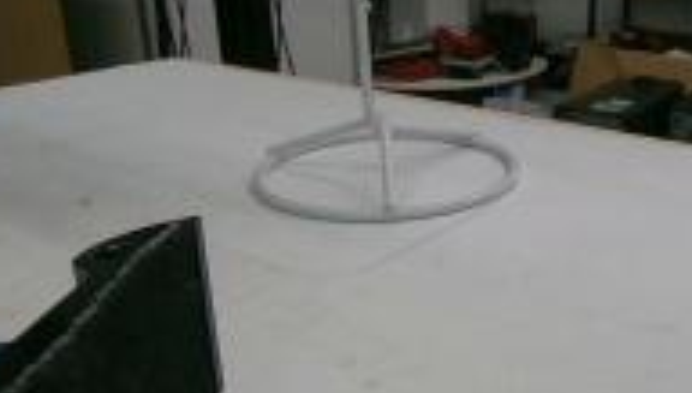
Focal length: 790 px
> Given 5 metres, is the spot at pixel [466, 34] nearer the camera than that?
Yes
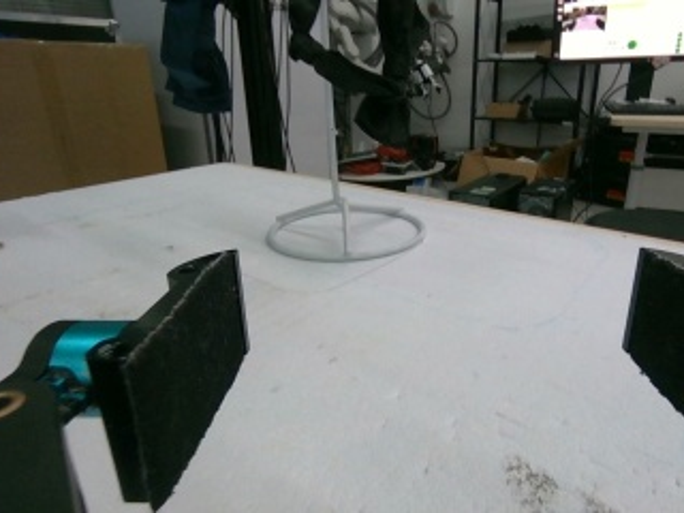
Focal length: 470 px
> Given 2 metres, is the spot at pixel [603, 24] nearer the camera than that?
Yes
